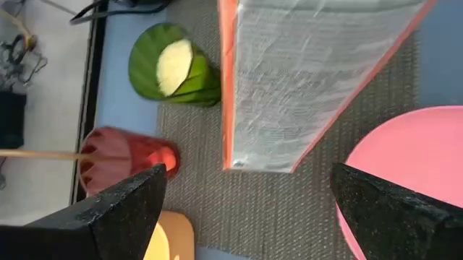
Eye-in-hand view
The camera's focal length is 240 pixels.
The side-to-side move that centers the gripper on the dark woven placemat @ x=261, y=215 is 0.027 metres to the right.
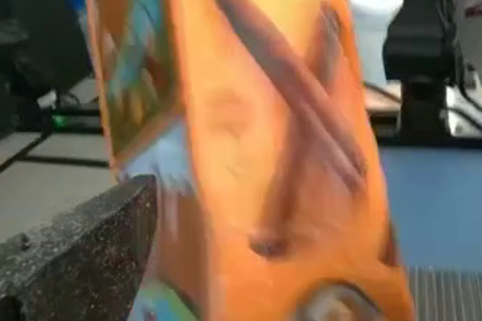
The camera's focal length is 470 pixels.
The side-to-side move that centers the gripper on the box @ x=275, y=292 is 0.010 metres to the left.
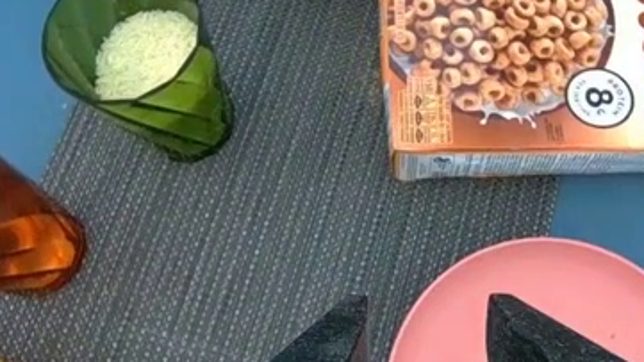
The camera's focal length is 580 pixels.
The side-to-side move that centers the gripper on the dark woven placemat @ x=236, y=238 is 0.113 metres to the left.
